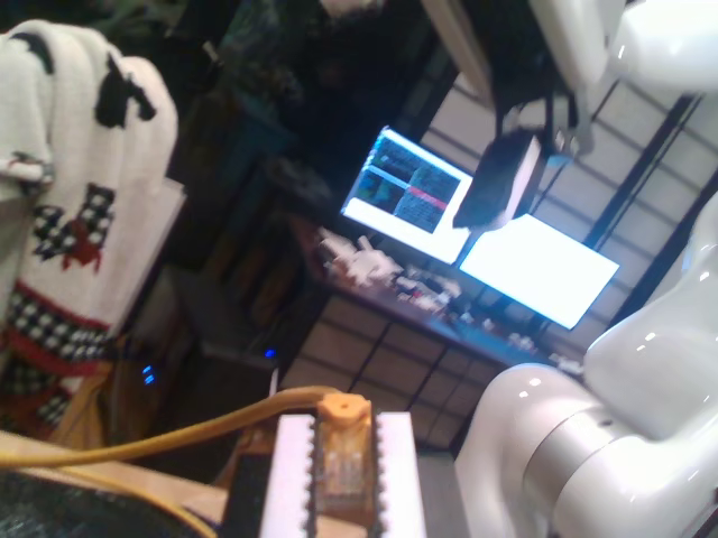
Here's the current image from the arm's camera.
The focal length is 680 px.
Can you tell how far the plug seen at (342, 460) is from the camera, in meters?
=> 0.12 meters
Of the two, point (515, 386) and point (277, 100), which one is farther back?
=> Point (277, 100)
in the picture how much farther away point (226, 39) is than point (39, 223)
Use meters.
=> 1.49 meters
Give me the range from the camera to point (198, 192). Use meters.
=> 2.51 meters
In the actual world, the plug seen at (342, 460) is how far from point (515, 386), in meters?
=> 0.47 meters
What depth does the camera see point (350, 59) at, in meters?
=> 2.64 meters
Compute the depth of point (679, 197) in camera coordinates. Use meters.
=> 2.70 meters
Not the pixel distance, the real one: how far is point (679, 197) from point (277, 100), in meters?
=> 1.60 meters
